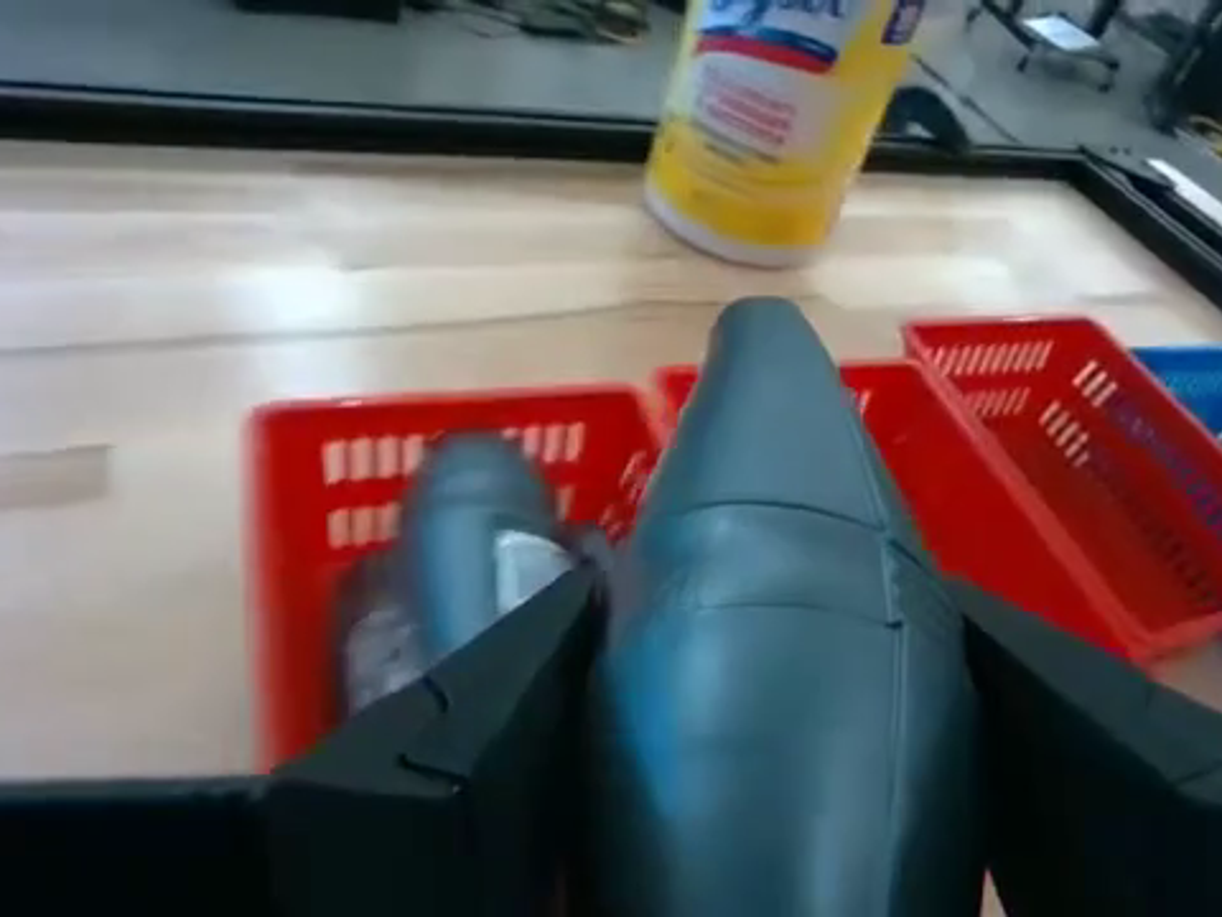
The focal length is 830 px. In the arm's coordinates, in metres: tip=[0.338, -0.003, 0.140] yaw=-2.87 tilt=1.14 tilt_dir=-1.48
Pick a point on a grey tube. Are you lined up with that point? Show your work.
Grey tube: pixel (754, 513)
Going straight down, the gripper lands at: (760, 611)
Offset right in the image ~ -0.012 m
Offset up in the image ~ -0.005 m, ignoring height (the point only appears above the landing spot because of the viewpoint)
Image right, in the arm's axes = (cos(yaw), sin(yaw)) = (cos(-2.87), sin(-2.87)) = (-0.963, -0.268)
Image up, in the arm's axes = (-sin(yaw), cos(yaw)) = (0.268, -0.963)
Move = offset right * image right + offset up * image up = -0.012 * (-0.963, -0.268) + (-0.005) * (0.268, -0.963) = (0.010, 0.008) m
Target = tip + move = (0.338, -0.003) + (0.010, 0.008) = (0.348, 0.005) m
Distance to move = sqrt(0.010**2 + 0.008**2) = 0.013 m
Lined up (within 0.02 m)? 0.013 < 0.02, so yes
